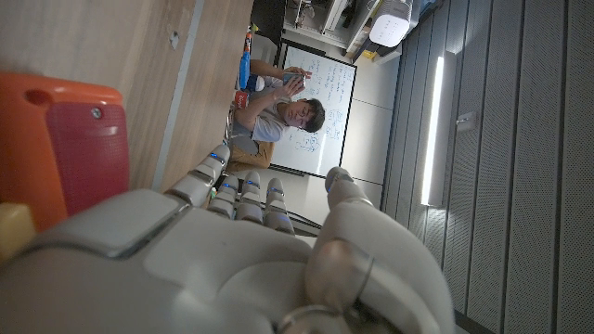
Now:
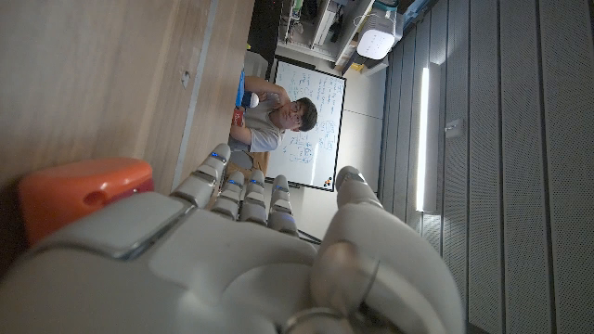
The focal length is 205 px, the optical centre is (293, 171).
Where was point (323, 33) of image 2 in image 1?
[335, 18]
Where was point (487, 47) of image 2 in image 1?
[508, 35]
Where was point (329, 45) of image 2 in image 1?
[340, 31]
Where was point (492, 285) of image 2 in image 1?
[493, 281]
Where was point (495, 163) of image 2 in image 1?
[506, 159]
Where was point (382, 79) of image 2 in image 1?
[395, 68]
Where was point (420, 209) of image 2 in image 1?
[426, 203]
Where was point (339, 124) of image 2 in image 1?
[347, 114]
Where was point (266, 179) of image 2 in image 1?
[272, 166]
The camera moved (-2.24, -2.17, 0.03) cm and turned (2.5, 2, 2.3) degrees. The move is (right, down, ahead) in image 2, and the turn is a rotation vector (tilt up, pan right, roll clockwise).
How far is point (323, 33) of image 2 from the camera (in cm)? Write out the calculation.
In image 1: (335, 18)
Lens distortion: small, but non-square pixels can throw off triangulation
Depth ≈ 218.6 cm
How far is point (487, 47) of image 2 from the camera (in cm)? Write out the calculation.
In image 1: (508, 35)
Lens distortion: small, but non-square pixels can throw off triangulation
Depth ≈ 145.2 cm
